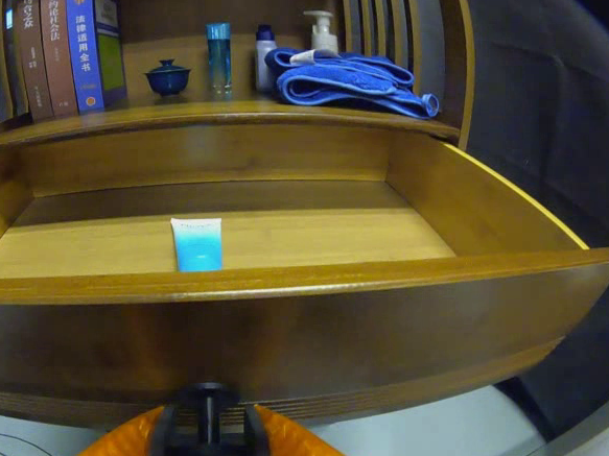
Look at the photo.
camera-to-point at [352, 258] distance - 29.9 centimetres
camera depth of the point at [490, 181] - 26.2 centimetres
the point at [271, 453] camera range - 8.4 centimetres
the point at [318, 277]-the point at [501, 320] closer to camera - The point at [318, 277]
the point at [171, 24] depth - 47.4 centimetres
